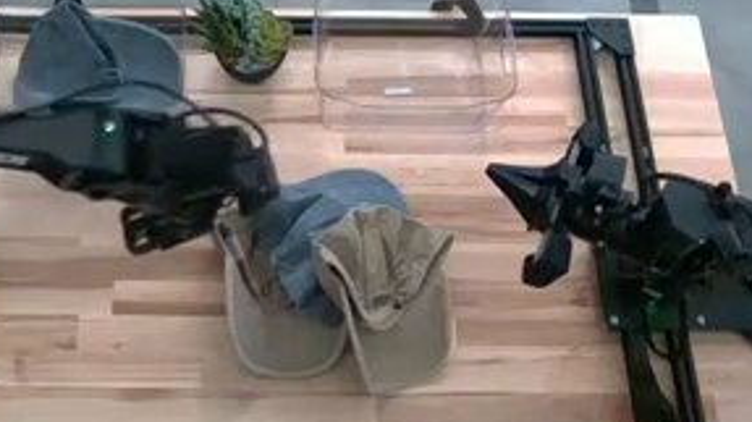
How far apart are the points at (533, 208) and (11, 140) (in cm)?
54.2
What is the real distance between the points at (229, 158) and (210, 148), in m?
0.022
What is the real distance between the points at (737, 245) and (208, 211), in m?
0.539
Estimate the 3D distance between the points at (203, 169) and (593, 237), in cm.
42.1
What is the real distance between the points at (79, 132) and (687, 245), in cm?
58.0
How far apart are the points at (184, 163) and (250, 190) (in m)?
0.114
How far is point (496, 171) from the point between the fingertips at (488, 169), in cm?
1.1
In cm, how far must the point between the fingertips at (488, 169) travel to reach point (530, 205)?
5.9
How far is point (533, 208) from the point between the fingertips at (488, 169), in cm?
6.2
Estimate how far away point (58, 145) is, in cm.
70.4
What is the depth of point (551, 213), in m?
0.862
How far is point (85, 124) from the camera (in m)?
0.718
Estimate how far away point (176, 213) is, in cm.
82.4
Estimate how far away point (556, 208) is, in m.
0.872
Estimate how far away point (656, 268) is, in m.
0.859
